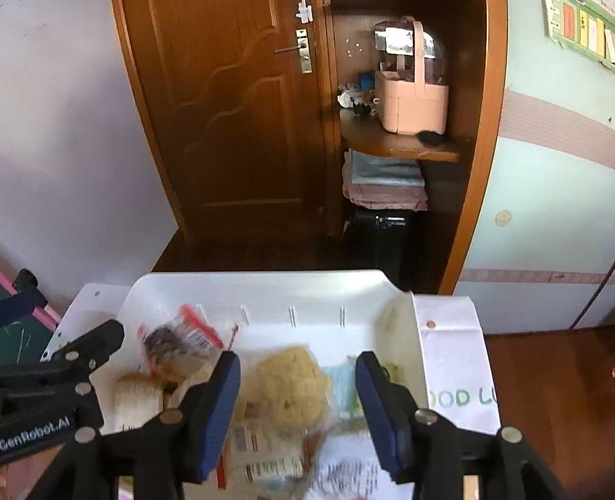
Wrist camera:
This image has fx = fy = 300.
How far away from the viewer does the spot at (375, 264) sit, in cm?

approx. 113.5 centimeters

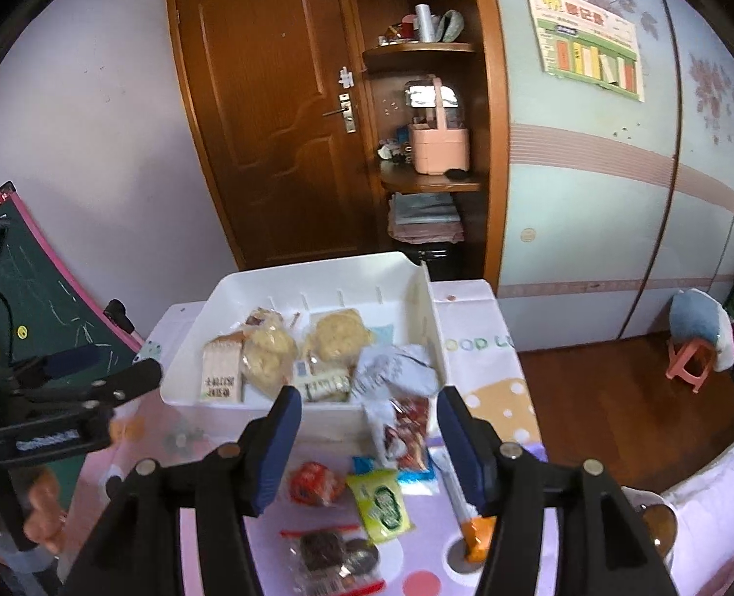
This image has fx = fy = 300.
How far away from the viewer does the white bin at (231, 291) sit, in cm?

approx. 44.6 centimeters

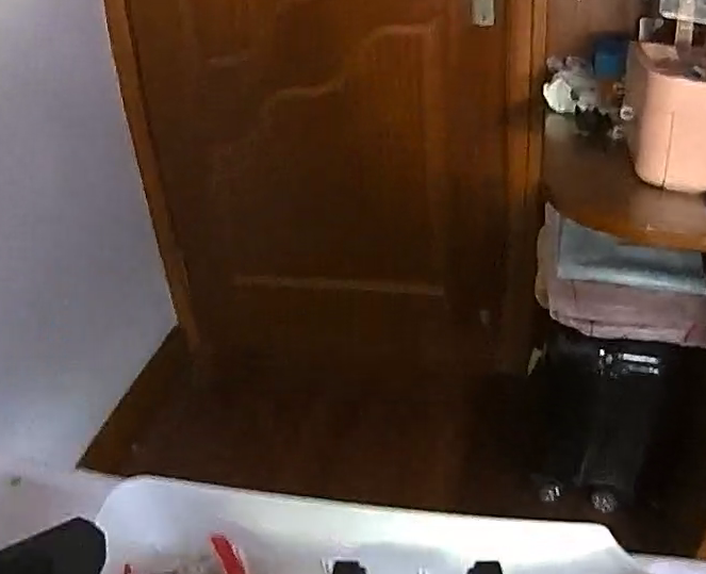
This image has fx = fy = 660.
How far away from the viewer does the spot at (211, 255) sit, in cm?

approx. 161.3 centimeters

